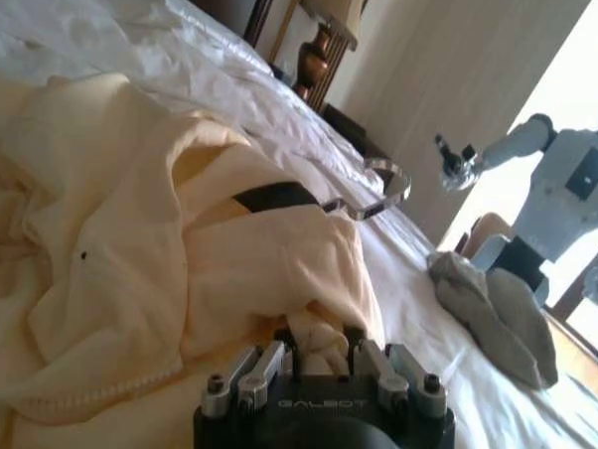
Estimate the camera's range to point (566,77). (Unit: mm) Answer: 2969
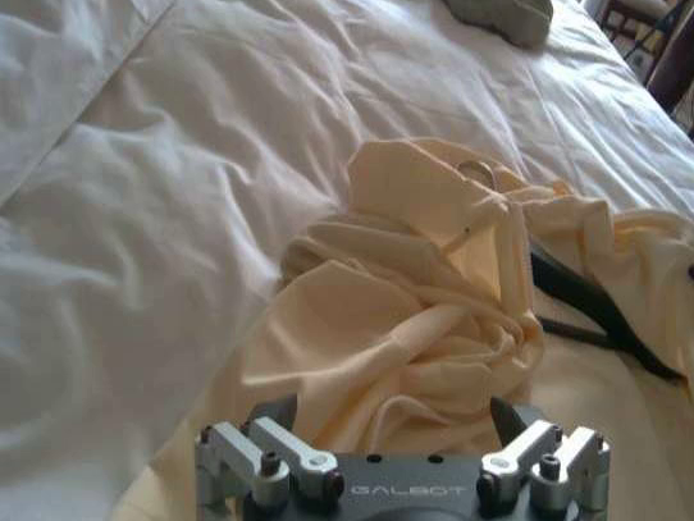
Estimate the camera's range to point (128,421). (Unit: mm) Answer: 298
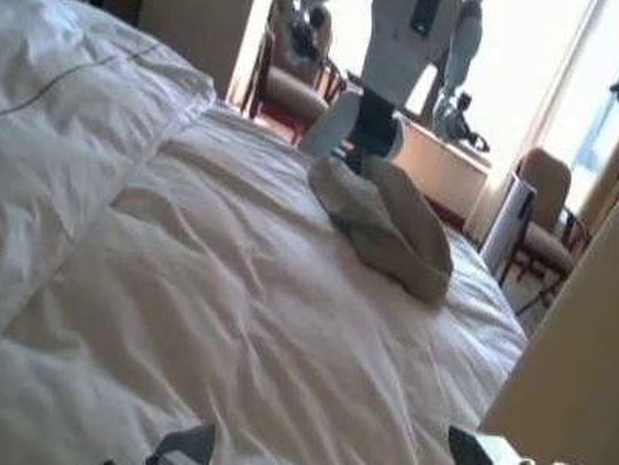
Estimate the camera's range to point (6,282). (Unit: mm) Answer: 566
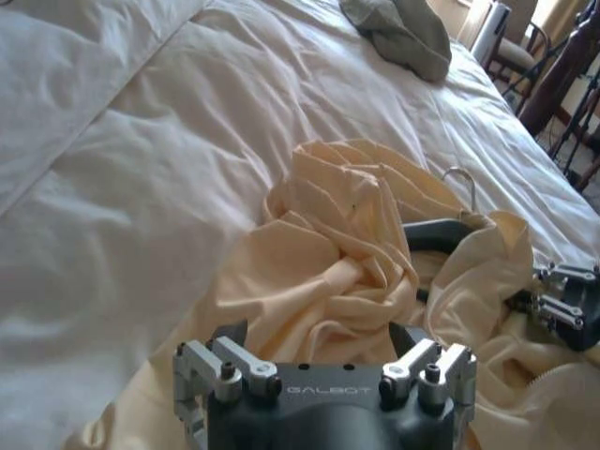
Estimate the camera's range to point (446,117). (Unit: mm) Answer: 789
